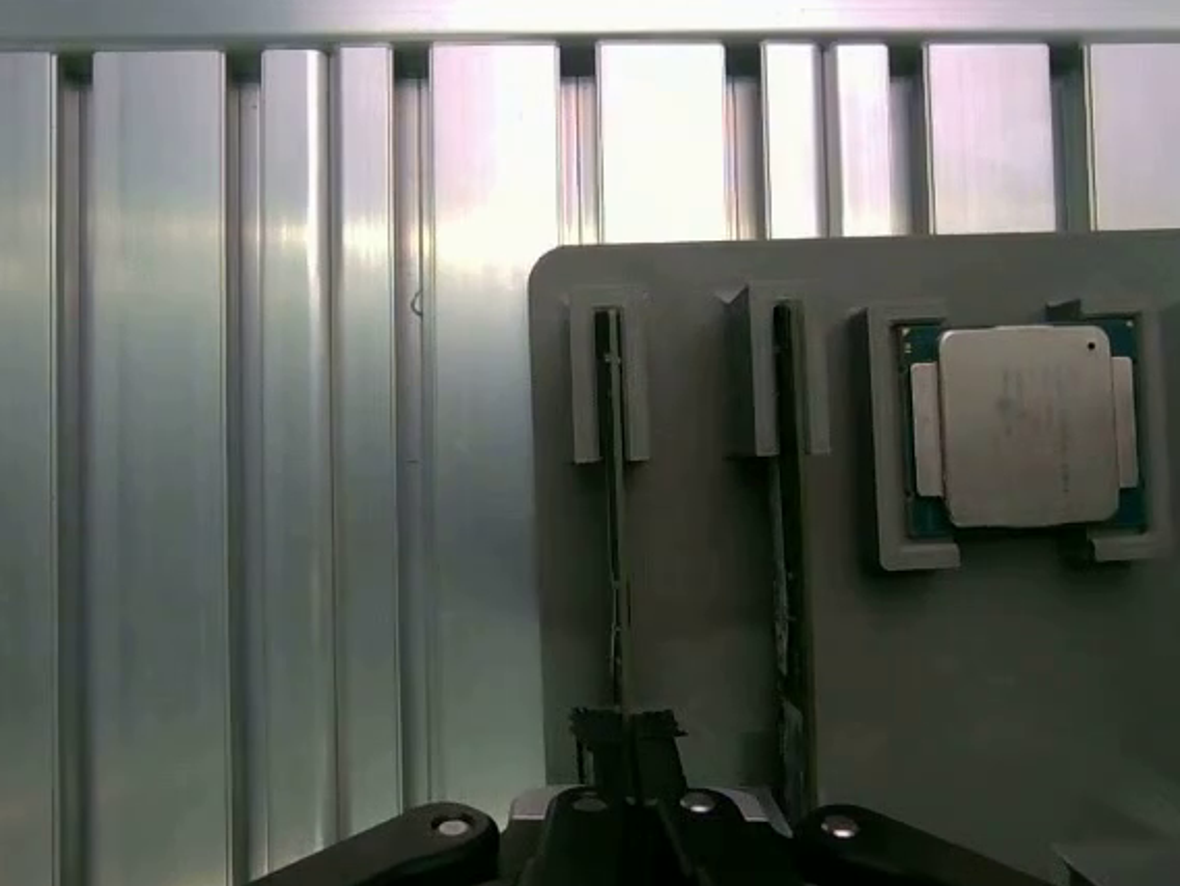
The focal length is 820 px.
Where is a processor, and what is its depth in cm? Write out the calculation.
Pixel: (1025, 422)
Endpoints: (907, 431), (1137, 421)
Size in the image = sqrt((1137 - 907)^2 + (431 - 421)^2) = 230 px
True size ≈ 5.0 cm
Depth = focal length * true size / size in the image = 820 * 5.0 / 230 = 17.8 cm
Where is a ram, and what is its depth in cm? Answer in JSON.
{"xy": [619, 528], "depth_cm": 16.7}
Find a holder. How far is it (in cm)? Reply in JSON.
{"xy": [764, 382], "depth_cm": 16.5}
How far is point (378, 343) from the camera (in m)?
0.19
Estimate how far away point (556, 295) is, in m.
0.18
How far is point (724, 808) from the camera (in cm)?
10.8
